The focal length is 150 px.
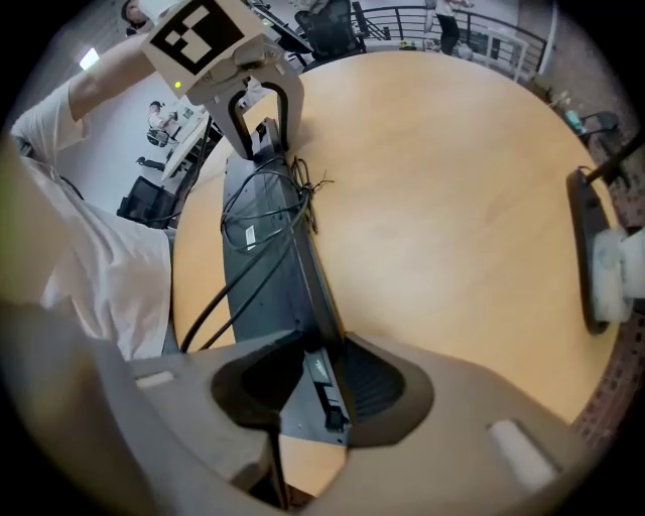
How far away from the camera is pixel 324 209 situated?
164 millimetres

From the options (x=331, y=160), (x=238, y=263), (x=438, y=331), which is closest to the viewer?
(x=438, y=331)

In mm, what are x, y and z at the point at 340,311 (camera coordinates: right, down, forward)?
(15, 51, 135)

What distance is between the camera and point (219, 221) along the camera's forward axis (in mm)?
232

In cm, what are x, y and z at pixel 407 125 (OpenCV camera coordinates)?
(11.0, -17.2, 14.8)

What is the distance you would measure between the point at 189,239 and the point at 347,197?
337 millimetres

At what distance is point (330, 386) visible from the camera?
0.102 meters

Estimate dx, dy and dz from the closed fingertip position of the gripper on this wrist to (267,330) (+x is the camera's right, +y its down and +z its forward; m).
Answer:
(-0.045, 0.015, 0.021)

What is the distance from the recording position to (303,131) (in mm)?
210

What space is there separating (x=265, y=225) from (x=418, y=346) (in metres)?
0.177

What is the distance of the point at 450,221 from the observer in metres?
0.115

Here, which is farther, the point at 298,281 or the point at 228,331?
the point at 228,331

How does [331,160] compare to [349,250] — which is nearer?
[349,250]

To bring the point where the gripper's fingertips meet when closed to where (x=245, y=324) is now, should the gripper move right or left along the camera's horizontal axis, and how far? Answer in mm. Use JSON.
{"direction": "left", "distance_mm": 73}

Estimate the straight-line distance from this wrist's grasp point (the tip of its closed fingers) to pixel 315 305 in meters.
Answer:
0.017

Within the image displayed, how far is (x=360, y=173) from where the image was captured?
0.515 ft

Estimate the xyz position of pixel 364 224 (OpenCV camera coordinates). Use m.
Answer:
(0.040, -0.032, 0.144)

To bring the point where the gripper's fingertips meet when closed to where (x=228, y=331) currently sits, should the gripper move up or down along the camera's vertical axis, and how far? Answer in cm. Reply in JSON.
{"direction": "down", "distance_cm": 3.8}

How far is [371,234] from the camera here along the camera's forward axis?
14.0 cm

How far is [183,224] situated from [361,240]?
0.425 m

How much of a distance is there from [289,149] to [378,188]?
161 mm

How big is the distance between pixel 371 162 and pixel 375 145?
0.098 feet

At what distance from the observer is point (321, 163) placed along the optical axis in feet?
0.589

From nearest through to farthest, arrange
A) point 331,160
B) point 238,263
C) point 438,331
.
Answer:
point 438,331 → point 238,263 → point 331,160

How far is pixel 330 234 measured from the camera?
0.155 meters

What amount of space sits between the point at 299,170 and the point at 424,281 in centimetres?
19.5
